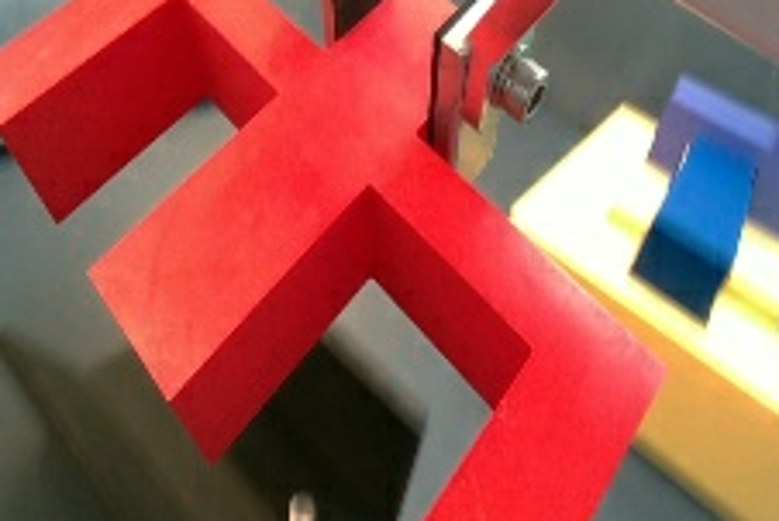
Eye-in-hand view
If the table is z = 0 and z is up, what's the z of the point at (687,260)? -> 7.3 centimeters.
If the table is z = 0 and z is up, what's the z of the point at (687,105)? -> 9.2 centimeters.
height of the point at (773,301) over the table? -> 5.3 centimeters.
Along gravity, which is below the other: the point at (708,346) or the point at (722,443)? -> The point at (722,443).
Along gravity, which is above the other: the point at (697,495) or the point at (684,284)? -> The point at (684,284).
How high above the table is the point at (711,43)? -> 10.2 centimeters.
